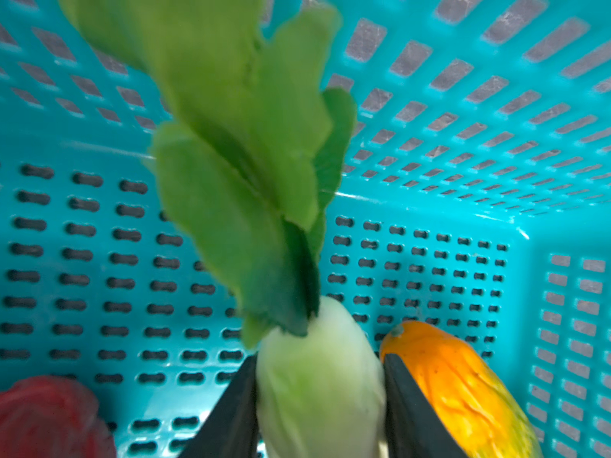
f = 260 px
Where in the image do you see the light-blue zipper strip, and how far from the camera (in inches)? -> This image doesn't seem to have a light-blue zipper strip in it.
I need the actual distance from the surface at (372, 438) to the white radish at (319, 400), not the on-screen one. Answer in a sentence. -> A string stretched from the surface at (372, 438) to the white radish at (319, 400) would measure 0.7 inches.
